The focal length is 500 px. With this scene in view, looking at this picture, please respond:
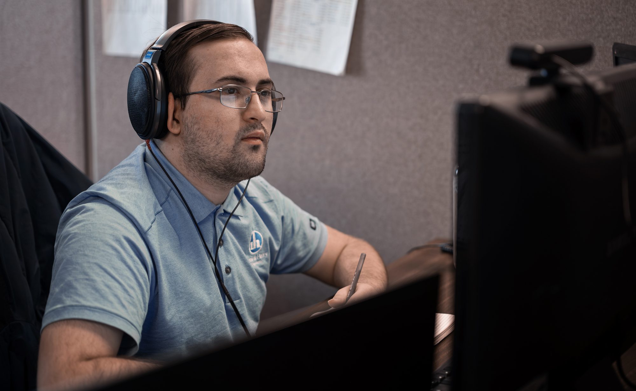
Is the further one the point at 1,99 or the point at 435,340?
the point at 1,99

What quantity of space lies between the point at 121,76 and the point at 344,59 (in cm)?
75

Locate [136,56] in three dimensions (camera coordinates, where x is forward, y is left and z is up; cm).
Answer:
(159, 57, 44)

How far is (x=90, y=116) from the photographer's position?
1.70 metres

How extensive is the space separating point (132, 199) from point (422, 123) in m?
0.81

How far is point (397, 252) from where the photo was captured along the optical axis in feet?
4.67

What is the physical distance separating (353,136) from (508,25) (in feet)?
1.58

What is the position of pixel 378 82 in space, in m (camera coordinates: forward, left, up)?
(1.37, -0.16, 0.31)

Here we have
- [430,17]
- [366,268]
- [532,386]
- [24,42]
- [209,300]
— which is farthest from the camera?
[24,42]

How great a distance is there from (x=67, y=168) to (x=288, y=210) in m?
0.47

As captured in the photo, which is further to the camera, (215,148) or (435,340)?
(215,148)

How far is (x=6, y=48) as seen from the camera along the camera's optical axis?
1593mm

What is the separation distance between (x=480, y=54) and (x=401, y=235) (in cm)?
52

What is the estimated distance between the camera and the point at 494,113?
332mm

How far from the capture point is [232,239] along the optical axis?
96cm

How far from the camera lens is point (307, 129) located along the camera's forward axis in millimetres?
1472

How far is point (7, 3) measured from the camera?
1.57m

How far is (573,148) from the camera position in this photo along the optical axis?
1.25ft

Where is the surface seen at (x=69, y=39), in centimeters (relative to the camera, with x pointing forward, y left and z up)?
(164, 81, 51)

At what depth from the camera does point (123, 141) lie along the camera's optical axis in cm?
167

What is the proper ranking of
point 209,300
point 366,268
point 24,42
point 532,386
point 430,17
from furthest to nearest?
point 24,42 > point 430,17 > point 366,268 > point 209,300 > point 532,386

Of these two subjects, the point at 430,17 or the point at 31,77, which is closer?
the point at 430,17

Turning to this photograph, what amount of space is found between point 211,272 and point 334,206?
2.15ft
